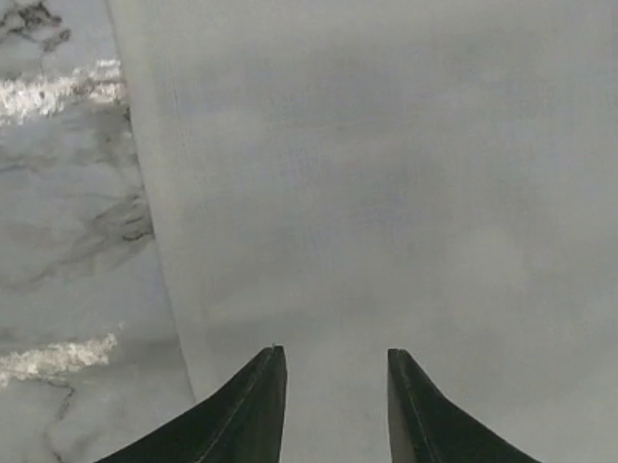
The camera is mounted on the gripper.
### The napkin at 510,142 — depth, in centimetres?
~19.8 centimetres

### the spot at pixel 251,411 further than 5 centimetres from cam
yes

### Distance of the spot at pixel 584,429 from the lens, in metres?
~0.226 metres

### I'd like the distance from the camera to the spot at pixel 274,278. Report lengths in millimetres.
~194 millimetres

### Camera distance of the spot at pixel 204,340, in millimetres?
~194 millimetres

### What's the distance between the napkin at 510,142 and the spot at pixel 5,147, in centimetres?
~15.1 centimetres

